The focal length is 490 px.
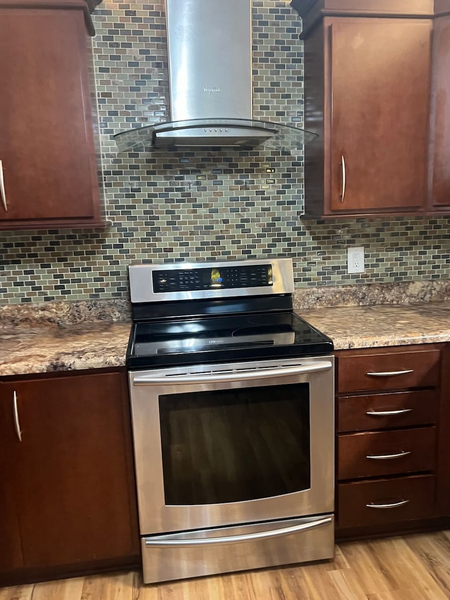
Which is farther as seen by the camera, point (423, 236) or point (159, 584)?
point (423, 236)

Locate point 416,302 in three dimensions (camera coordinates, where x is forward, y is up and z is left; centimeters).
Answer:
(230, -1, -92)

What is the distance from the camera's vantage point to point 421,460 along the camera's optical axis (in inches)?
72.5

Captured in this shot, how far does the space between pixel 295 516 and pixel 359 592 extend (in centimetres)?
32

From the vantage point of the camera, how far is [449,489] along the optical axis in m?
1.86

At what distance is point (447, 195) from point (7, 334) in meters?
1.89

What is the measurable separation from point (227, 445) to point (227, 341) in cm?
36

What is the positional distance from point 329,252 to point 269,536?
123 centimetres

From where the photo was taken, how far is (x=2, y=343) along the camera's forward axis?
1.83 metres

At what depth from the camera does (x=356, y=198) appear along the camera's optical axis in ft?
6.38

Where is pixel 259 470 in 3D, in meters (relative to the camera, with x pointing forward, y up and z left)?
(1.73, -0.61, -0.12)

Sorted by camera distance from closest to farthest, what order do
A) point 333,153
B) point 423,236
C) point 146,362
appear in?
point 146,362
point 333,153
point 423,236

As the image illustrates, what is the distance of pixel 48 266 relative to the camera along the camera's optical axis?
6.82 ft

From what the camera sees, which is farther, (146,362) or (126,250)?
(126,250)

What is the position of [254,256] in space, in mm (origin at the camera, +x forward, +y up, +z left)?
(2214, 199, -136)

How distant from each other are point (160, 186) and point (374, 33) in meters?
1.03

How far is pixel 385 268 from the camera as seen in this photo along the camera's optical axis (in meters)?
2.30

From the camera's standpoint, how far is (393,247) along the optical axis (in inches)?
90.0

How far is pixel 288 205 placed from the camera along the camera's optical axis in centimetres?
220

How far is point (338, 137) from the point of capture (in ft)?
6.23

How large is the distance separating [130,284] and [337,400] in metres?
0.95

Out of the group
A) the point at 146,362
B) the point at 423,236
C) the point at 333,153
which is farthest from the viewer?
the point at 423,236
